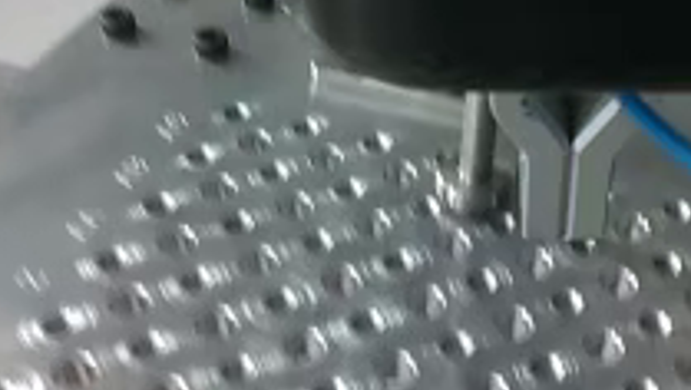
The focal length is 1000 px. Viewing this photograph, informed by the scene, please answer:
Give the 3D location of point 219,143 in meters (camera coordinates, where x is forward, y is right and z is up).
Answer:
(0.270, -0.033, 0.014)

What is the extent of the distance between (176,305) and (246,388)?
29mm

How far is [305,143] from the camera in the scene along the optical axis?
10.58 inches

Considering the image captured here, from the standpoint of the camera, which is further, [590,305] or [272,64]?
[272,64]

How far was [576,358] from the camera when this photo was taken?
0.212 metres

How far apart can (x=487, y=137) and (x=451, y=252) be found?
0.029 m

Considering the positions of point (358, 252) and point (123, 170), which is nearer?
point (358, 252)

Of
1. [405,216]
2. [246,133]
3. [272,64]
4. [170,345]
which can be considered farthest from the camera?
[272,64]

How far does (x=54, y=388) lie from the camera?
0.213m

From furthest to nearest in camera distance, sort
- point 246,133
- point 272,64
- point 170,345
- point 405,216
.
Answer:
point 272,64 → point 246,133 → point 405,216 → point 170,345

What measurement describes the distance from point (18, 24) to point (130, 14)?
138.2 cm

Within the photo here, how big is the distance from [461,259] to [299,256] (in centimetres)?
3.8

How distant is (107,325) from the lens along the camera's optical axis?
0.224 m

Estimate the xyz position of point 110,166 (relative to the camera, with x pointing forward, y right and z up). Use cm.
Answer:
(26.4, -5.8, 0.7)

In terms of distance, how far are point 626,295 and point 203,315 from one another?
3.71 inches

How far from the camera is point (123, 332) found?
0.731ft

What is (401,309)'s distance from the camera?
22.4 cm

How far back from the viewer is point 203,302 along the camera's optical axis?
0.748 feet

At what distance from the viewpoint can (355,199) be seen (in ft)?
0.827

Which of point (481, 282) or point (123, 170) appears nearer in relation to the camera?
point (481, 282)

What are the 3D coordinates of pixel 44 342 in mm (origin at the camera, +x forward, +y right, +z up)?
(222, -62, -30)

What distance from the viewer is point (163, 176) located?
10.27 inches

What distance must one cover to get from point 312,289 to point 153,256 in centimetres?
3.8
